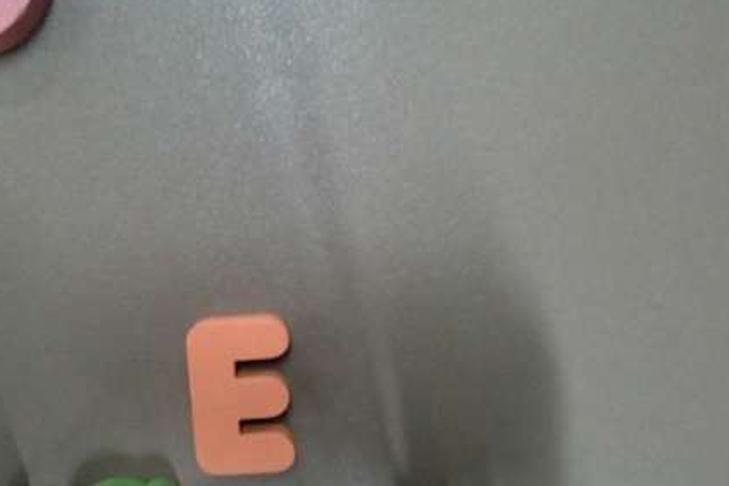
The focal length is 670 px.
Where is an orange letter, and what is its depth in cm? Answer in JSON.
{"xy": [224, 395], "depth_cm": 13.4}
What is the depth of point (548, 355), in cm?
13.8
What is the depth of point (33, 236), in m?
0.14
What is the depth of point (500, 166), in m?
0.14
